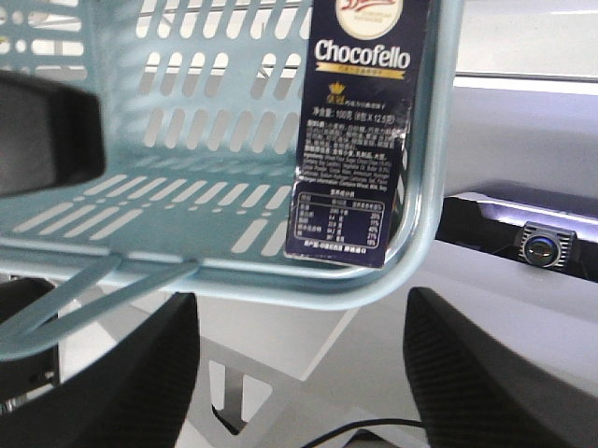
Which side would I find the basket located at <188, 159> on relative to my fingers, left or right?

Left.

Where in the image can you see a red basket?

Not in this picture.

